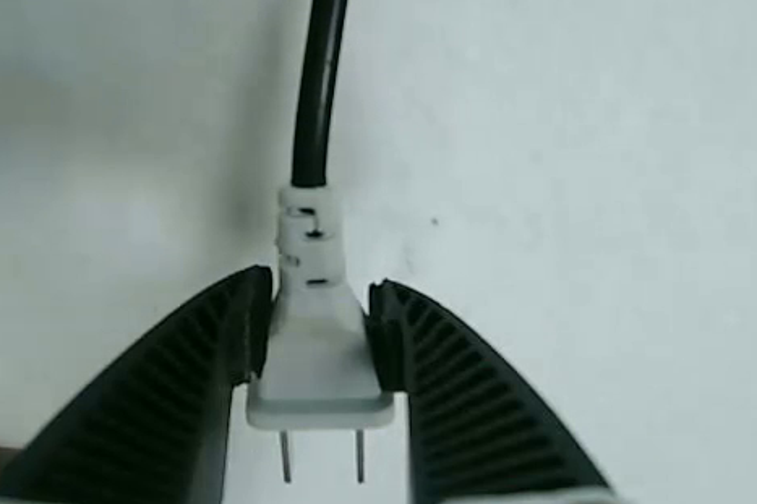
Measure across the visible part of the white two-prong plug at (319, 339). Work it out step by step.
True span ≈ 3.9 cm
Endpoints: (319, 188), (319, 428)
Span in pixels = 428 − 188 = 240 px
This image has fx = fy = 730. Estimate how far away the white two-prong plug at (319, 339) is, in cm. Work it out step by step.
Depth = focal length × true span / span in pixels = 730 × 3.9 / 240 = 11.9 cm
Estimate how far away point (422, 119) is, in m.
0.134
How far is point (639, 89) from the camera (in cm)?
12.9
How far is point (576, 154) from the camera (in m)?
0.136
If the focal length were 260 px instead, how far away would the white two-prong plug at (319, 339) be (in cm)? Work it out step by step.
Depth = focal length × true span / span in pixels = 260 × 3.9 / 240 = 4.2 cm
